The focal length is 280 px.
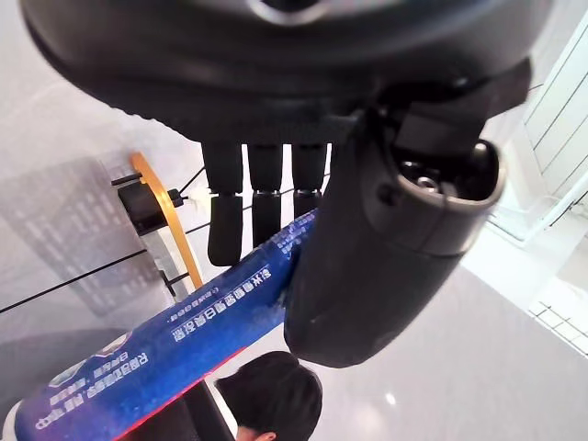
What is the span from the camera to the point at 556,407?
1090mm

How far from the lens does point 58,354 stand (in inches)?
19.06

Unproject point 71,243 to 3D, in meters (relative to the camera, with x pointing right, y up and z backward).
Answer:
(-0.305, -0.019, -0.382)

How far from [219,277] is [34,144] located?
309 mm

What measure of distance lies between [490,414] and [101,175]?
4.783 feet

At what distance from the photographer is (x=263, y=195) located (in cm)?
15.3

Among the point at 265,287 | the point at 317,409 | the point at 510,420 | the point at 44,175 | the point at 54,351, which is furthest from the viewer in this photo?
the point at 510,420

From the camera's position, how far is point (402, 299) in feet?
0.210

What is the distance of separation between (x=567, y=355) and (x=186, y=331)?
5.592 ft

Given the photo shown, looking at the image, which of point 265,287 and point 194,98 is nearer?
point 194,98

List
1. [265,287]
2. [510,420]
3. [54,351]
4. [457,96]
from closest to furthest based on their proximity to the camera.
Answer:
[457,96]
[265,287]
[54,351]
[510,420]

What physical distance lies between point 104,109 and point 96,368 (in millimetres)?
306

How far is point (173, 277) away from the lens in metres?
0.402

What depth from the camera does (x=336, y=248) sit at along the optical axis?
6.4 cm

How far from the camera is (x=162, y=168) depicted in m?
0.398

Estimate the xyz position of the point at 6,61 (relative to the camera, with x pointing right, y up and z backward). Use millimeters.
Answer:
(-258, 150, -246)

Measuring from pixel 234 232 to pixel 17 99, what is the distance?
0.289m

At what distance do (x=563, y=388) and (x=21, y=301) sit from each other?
173.8 centimetres

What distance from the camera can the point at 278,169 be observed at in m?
0.144

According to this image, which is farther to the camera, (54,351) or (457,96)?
(54,351)

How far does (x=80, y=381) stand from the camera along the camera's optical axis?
4.46 inches

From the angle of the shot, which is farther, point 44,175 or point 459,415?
point 459,415

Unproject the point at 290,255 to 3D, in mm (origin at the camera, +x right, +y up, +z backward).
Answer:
(-2, -12, -126)
